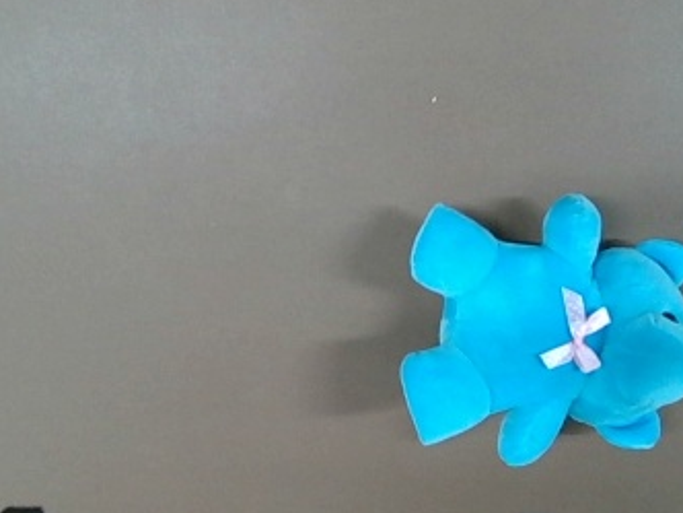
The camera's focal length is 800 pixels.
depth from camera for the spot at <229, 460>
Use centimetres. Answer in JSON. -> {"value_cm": 57.5}
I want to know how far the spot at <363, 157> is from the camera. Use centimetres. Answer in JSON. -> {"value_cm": 53.5}
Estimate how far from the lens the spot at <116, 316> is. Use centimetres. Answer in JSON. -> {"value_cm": 55.8}
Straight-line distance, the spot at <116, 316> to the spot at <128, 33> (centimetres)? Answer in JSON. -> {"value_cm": 19.3}
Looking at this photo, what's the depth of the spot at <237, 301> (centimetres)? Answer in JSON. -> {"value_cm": 55.5}
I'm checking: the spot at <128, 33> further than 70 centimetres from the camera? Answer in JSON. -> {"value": false}
